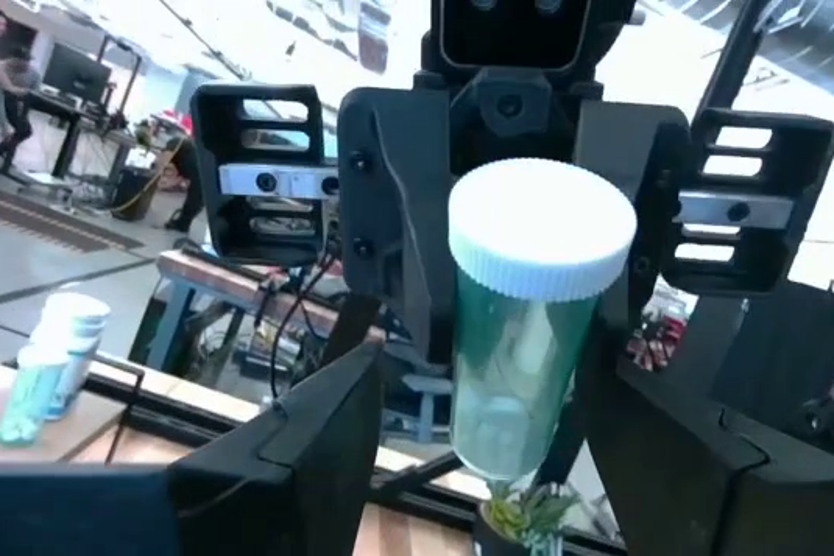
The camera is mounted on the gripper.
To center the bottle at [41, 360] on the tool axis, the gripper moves 27.5cm to the left and 10.6cm down.
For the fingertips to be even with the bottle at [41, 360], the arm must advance 19.2cm.
